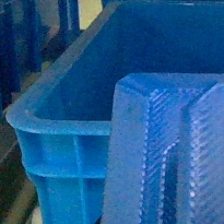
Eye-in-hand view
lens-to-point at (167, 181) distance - 6 cm
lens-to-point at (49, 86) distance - 30 cm
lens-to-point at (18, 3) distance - 73 cm
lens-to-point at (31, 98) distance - 28 cm
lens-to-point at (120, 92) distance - 7 cm
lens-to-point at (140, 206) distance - 6 cm
